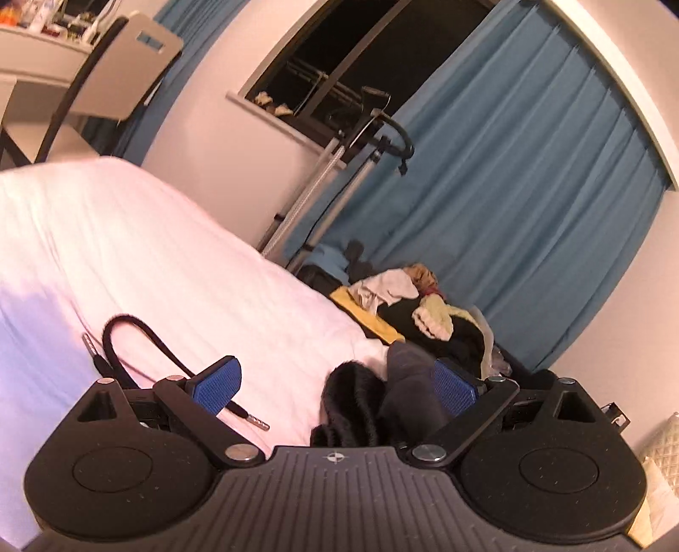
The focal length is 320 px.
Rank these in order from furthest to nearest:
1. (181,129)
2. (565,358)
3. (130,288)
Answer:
(565,358)
(181,129)
(130,288)

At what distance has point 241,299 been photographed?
351 millimetres

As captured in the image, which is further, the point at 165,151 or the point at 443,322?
the point at 165,151

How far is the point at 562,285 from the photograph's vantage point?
150.2cm

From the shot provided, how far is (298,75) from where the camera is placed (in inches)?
54.57

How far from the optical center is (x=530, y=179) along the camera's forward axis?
1.321 m

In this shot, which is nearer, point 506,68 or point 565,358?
point 506,68

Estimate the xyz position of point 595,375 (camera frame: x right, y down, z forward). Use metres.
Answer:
(1.493, 0.530, 1.315)

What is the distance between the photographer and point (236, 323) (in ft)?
1.030

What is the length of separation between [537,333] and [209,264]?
1.883 m

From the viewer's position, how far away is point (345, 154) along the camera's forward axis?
120.0 centimetres

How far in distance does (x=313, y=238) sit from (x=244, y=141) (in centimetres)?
67.7

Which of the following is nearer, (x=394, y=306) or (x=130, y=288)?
(x=130, y=288)

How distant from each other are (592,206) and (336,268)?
1510 millimetres

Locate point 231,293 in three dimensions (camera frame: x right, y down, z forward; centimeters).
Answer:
(-11.8, 1.1, 34.6)

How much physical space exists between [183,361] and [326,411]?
0.146 metres

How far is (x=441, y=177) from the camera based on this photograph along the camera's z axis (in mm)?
1363

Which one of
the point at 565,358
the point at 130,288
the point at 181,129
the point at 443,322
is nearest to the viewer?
the point at 130,288

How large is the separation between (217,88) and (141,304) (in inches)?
59.58

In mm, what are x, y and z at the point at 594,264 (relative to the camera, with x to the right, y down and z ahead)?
(1551, -117, 1441)

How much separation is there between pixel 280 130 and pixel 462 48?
971 mm

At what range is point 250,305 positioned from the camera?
0.353 meters

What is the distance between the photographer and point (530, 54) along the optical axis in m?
1.091
